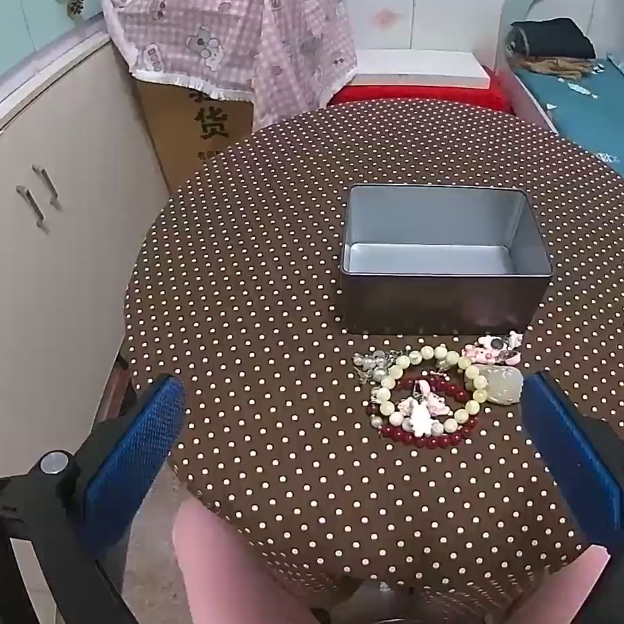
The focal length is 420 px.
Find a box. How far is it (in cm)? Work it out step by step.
Location: (435, 260)
Endpoints: (445, 335), (447, 186)
Apparent size = sqrt((447 - 445)^2 + (335 - 186)^2) = 149 px
Real size ≈ 11.7 cm
Distance from the camera = focal length * real size / apparent size = 420 * 11.7 / 149 = 33.0 cm
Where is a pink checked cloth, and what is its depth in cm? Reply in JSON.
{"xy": [253, 23], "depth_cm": 85.5}
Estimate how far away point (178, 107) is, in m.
1.065
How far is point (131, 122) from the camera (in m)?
1.030
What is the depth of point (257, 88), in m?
0.942
